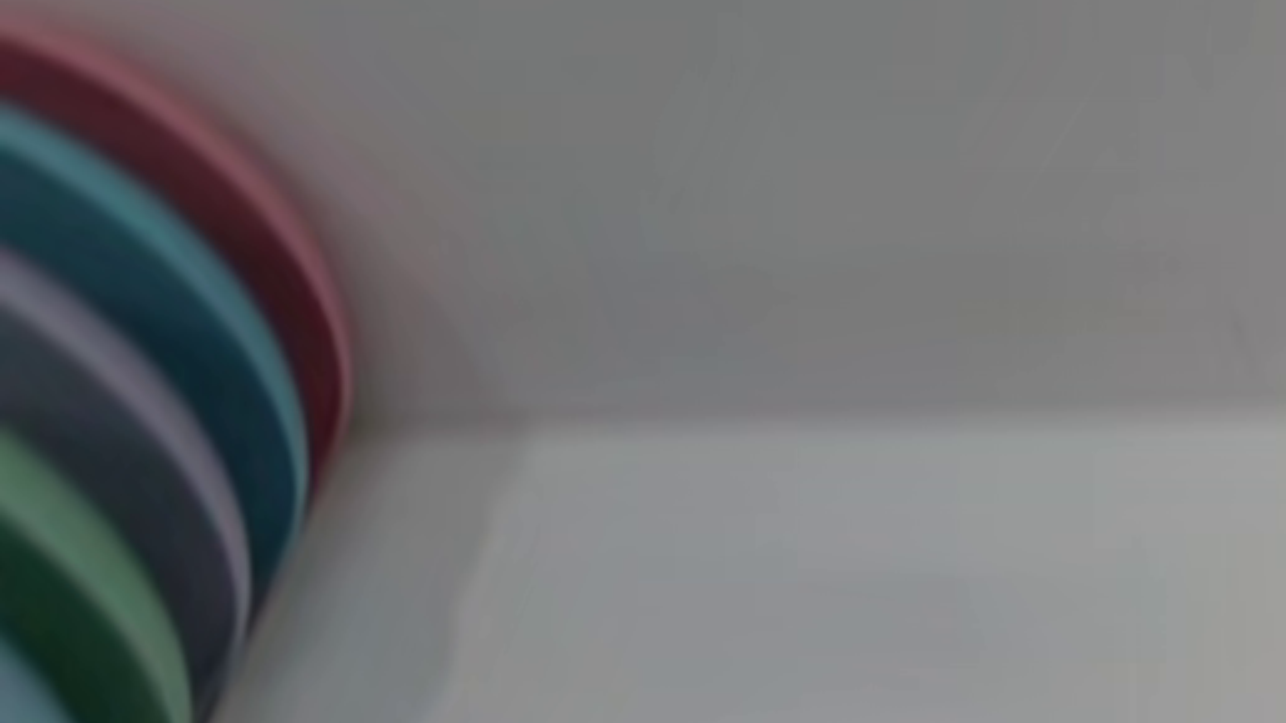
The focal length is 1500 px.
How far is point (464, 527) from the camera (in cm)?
44.1
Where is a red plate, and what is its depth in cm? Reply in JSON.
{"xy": [58, 76], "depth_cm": 36.2}
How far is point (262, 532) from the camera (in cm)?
39.6
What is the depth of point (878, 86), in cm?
36.2
